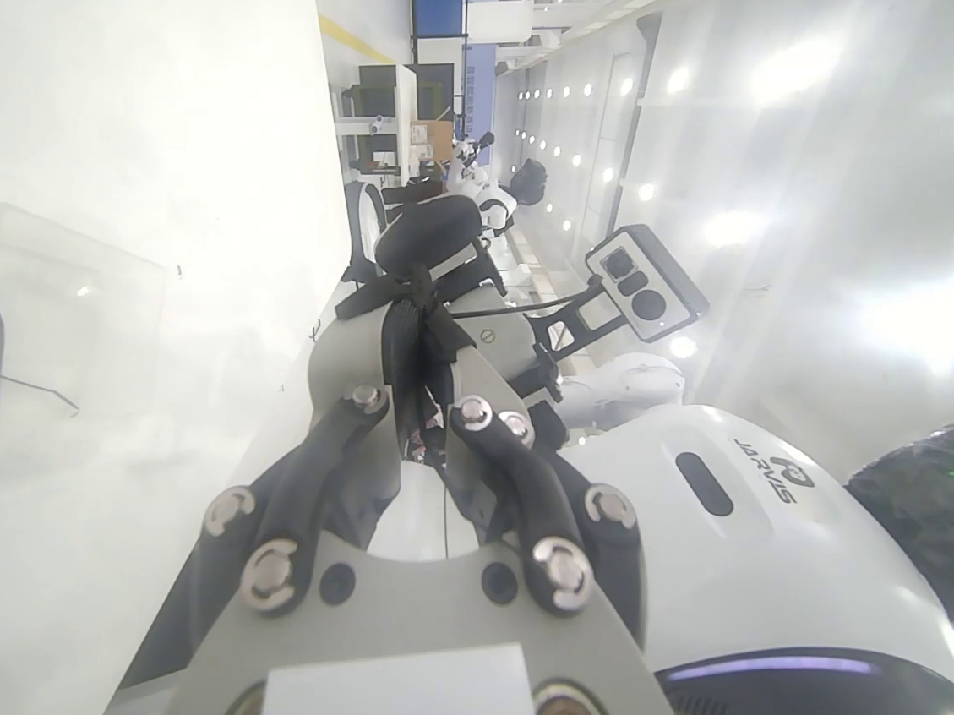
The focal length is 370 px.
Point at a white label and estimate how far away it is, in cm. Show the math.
Location: (459, 706)
Edges: (264, 704), (531, 704)
Span in the image = 531 - 264 = 267 px
Real span: about 3.4 cm
Depth = focal length * real span / span in the image = 370 * 3.4 / 267 = 4.7 cm
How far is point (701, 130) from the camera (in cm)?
424.3
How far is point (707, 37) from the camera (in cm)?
414.8
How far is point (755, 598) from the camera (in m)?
0.31
